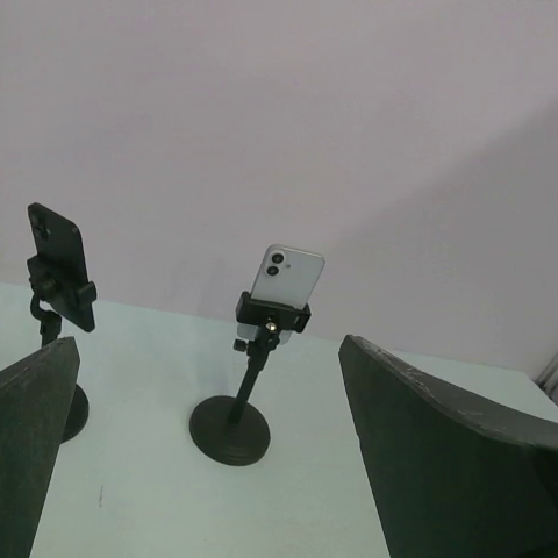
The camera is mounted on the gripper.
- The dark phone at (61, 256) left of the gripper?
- Yes.
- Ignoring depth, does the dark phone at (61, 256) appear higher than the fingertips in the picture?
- Yes.
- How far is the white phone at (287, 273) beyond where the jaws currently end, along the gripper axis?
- Measured along the approach axis, the fingertips are short of the white phone at (287, 273) by 268 mm.
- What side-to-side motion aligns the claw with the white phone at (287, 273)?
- Measured sideways from the fingers, the position of the white phone at (287, 273) is 91 mm to the right.
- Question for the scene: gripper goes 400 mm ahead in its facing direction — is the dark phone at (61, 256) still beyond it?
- No.
